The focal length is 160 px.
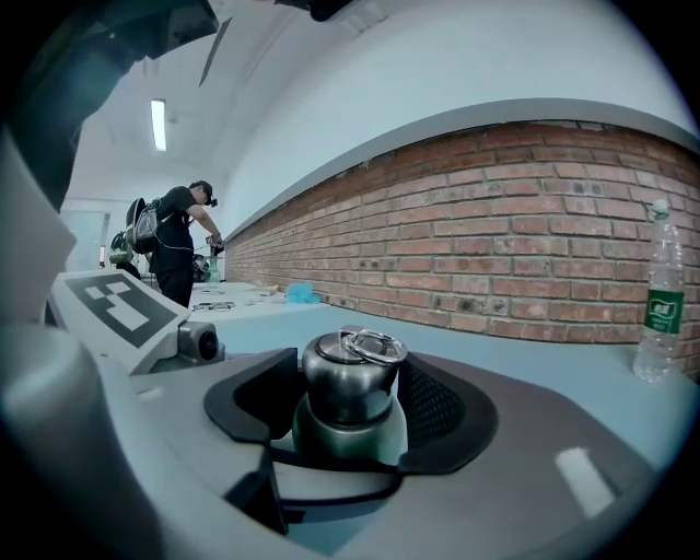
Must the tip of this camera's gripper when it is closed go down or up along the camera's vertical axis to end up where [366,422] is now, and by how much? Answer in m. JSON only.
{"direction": "down", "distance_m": 0.026}

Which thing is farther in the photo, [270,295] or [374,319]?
[270,295]

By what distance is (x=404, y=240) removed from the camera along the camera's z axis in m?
0.55

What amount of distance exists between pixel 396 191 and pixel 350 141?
0.899ft

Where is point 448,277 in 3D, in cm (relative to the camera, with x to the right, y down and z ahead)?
(29.7, 0.0, 45.6)

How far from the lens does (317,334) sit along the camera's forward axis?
42.2 cm

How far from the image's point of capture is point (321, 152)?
0.66m

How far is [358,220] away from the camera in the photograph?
684mm

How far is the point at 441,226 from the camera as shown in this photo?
1.539 feet

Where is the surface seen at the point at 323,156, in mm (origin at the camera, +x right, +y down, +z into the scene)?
(-124, -545, 644)

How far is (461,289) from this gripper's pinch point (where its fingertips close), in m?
0.47

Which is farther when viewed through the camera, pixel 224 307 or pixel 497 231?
pixel 224 307

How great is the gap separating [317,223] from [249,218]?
0.93 meters

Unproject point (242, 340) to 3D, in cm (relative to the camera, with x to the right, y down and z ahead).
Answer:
(-25.0, 14.6, 32.7)

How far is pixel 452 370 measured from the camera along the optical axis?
6.1 cm

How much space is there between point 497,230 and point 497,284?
0.501ft

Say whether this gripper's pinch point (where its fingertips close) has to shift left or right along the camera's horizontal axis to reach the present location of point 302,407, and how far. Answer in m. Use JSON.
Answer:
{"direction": "left", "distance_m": 0.021}

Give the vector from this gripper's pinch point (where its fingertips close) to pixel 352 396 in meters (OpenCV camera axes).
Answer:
(0.008, 0.003, -0.039)

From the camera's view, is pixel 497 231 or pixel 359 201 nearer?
pixel 497 231

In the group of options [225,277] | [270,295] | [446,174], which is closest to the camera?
[446,174]

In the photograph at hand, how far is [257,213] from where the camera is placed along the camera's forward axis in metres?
1.25

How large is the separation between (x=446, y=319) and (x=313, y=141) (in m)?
1.00

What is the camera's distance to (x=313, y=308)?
2.242 ft

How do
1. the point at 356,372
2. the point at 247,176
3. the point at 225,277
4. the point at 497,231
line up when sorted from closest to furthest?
the point at 356,372, the point at 497,231, the point at 247,176, the point at 225,277

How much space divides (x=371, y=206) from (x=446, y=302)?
46.1cm

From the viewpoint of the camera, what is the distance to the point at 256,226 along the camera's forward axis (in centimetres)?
155.1

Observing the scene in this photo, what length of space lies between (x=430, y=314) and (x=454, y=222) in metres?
0.30
